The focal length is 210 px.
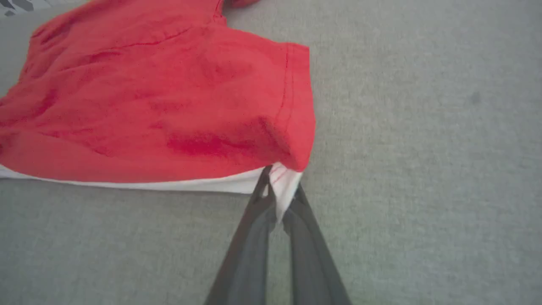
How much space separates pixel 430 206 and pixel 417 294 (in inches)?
1.84

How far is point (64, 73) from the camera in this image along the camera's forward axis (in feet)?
0.616

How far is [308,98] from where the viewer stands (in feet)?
0.442

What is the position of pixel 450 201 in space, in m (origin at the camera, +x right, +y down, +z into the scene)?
(0.102, 0.029, 0.118)

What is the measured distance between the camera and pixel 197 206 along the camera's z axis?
0.133m

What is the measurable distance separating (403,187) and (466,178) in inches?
1.51

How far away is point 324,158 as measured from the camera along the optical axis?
0.448 feet

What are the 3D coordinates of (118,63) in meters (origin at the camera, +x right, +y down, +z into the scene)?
(-0.144, -0.083, 0.193)

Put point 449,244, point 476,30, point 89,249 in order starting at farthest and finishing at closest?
point 476,30
point 89,249
point 449,244

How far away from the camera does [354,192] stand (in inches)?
4.94

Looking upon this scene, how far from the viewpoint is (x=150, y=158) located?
0.143m

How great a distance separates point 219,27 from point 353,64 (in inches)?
4.76

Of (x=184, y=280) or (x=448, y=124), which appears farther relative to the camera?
(x=448, y=124)

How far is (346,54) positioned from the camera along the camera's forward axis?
0.176m

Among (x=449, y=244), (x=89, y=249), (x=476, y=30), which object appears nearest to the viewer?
(x=449, y=244)

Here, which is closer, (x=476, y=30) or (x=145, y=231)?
(x=145, y=231)

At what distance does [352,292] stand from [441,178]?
0.085 m

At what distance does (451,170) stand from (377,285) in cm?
8.2

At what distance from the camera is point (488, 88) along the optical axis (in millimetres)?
149

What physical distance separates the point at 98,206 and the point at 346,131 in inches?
6.97

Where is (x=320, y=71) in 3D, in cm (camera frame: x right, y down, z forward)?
(3.9, -6.5, 17.0)

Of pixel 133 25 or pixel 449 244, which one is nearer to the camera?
pixel 449 244

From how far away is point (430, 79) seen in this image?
15.6 cm
